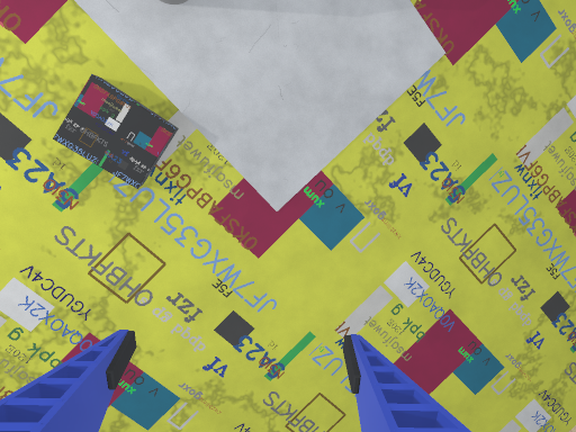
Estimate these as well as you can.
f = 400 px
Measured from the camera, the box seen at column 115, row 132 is 0.333 meters away.
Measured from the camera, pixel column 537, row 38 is 0.412 meters away.
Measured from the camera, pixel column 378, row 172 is 0.414 meters away.
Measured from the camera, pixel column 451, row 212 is 0.439 meters away.
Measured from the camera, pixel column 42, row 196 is 0.362 meters away.
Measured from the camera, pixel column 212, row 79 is 0.364 meters away.
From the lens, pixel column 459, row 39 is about 0.398 meters away.
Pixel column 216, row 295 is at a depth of 0.412 meters.
